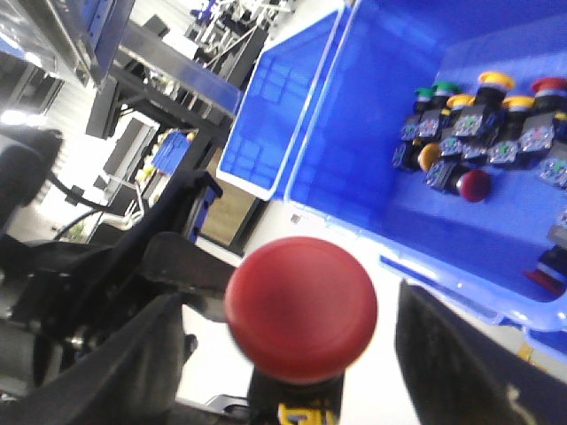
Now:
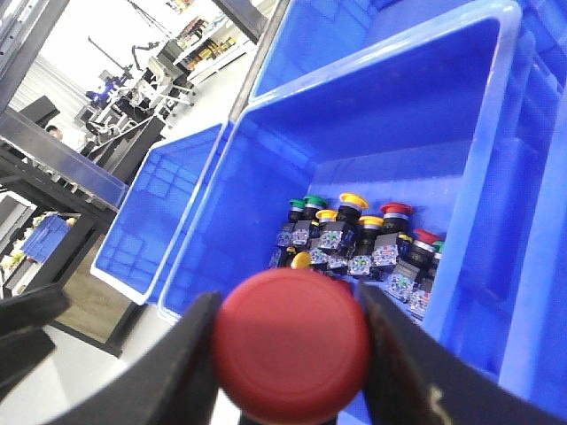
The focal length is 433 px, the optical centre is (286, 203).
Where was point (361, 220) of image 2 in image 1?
[506, 101]
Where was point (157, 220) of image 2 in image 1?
[272, 125]
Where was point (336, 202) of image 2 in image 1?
[471, 86]
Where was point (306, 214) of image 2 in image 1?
[435, 103]
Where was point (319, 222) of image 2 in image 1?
[451, 110]
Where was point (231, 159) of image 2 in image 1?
[351, 48]
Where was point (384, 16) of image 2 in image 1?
out of view
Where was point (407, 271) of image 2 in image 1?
[564, 154]
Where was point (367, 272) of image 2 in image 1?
[511, 159]
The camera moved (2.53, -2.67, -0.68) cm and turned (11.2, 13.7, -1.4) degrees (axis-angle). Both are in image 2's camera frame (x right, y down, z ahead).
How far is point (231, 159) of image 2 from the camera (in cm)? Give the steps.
Match in image 1: (351, 48)
Lens distortion: small
Corrected for the turn = (351, 48) rotated by (-11.2, -13.7, 1.4) degrees = (249, 140)
Shift in y = 140 - 159 = -19 px
Pixels from centre = 140 - 203 = -63 px
Depth = (focal length · move down - pixels from centre · move ahead) / shift = (433 · (-2.67) - (-63) · (-0.68)) / (-19) = (-1156.11 - 42.84) / (-19) = -1198.95 / (-19) = 63.1 cm
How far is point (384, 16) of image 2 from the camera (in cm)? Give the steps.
Match in image 1: out of view, so can't triangulate
Estimated depth ≈ 78.0 cm
